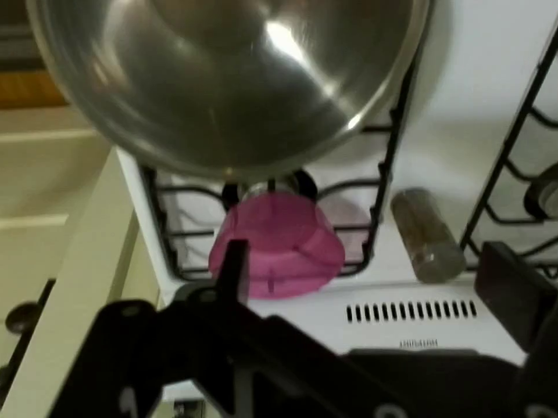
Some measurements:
Find the real distance, not the image one, between the spot at pixel (x=366, y=361) and the spot at pixel (x=350, y=128). Give it in m.
Answer: 0.177
Find the real distance, not the image one, between the spot at pixel (x=528, y=270) and the spot at pixel (x=242, y=306). Give it in m.
Answer: 0.089
Find the real distance, not the image one, between the spot at pixel (x=217, y=67) and the spot at pixel (x=120, y=130). Give it in m.
Answer: 0.084
What's the range from the camera to the spot at pixel (x=528, y=270) (m)?
Answer: 0.132
In terms of depth, which comes first from the camera: the spot at pixel (x=120, y=130) or the spot at pixel (x=439, y=389)?
Answer: spot at pixel (x=439, y=389)
Tell me how far into the scene the spot at pixel (x=242, y=306) sits, measured from the camera. Give it in m.
Answer: 0.112
If I'm looking through this camera, how far away is the spot at pixel (x=366, y=361) (m)?
Answer: 0.094
Could you estimate how far the spot at pixel (x=350, y=128) is from the camera (m)?
Answer: 0.250
